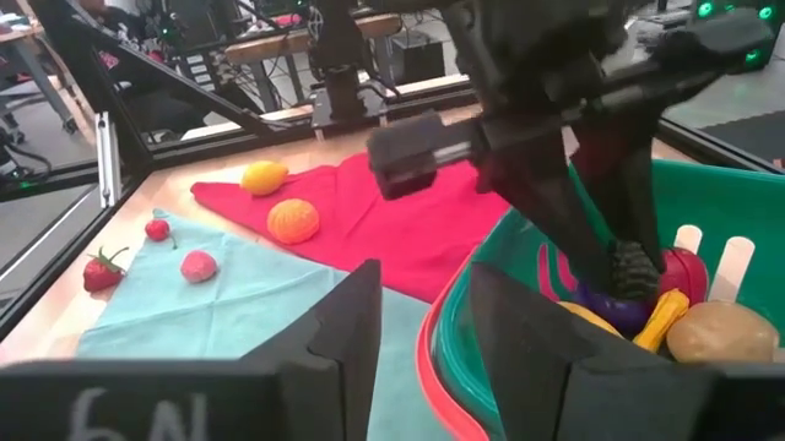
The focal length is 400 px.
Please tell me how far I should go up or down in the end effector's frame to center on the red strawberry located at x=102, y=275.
It's 13.9 centimeters down in the gripper's frame.
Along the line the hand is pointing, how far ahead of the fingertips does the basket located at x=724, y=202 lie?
About 14.2 centimeters, forward only.
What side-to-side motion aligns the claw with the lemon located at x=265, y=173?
It comes to 16.9 centimeters left.
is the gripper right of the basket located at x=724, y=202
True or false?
False.
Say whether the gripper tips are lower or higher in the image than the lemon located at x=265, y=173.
The gripper tips are lower in the image.
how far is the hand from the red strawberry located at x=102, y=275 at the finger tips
The gap is 42.1 centimeters.
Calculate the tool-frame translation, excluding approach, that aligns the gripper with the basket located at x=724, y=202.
You'd move 20.0 centimeters right and 2.3 centimeters down.
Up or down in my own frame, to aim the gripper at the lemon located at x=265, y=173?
You'd move down.
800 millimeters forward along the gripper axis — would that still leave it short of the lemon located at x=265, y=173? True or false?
False.
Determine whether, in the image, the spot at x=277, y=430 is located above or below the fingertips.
The spot at x=277, y=430 appears below the fingertips in the image.
